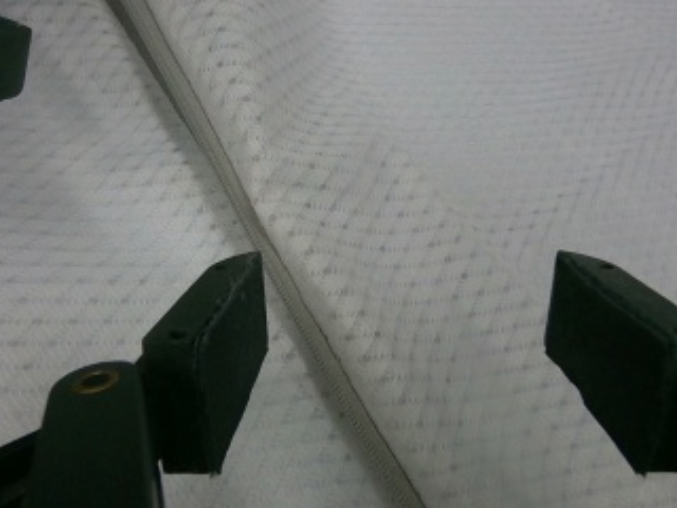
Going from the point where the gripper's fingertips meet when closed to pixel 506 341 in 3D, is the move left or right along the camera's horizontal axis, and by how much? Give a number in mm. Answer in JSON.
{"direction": "right", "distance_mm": 35}

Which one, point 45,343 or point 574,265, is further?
point 45,343

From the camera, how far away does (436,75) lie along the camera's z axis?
18.3 centimetres

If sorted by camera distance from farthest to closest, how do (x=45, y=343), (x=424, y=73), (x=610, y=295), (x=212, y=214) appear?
(x=424, y=73) > (x=212, y=214) > (x=45, y=343) > (x=610, y=295)

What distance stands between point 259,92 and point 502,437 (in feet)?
0.421

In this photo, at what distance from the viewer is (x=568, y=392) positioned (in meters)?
0.133

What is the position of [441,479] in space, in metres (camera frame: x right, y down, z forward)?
(0.028, 0.060, 0.121)

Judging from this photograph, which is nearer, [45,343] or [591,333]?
[591,333]

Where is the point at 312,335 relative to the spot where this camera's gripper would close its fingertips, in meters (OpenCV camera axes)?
(-0.024, 0.017, 0.022)

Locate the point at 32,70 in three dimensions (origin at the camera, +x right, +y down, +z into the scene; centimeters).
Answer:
(-10.5, -6.3, 16.4)

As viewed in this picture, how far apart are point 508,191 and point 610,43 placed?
0.103 m

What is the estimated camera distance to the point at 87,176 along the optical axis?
5.90 inches

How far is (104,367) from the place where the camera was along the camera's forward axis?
6.7 cm

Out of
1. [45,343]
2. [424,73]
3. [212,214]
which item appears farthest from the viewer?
[424,73]

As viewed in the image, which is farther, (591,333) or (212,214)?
(212,214)

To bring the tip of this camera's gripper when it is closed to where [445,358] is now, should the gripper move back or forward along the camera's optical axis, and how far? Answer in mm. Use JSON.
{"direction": "forward", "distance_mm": 22}

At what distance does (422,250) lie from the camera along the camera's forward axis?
148 mm

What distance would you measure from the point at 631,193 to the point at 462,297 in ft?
0.279

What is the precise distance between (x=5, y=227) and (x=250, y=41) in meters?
0.093

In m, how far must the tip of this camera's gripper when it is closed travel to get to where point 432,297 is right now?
0.033

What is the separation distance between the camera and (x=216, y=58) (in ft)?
0.482

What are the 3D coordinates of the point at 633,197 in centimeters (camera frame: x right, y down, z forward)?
(11.2, -2.1, 16.7)

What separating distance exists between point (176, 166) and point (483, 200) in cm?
10.5

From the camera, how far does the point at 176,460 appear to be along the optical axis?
68 mm

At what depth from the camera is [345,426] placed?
129 mm

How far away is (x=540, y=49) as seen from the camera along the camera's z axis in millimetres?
195
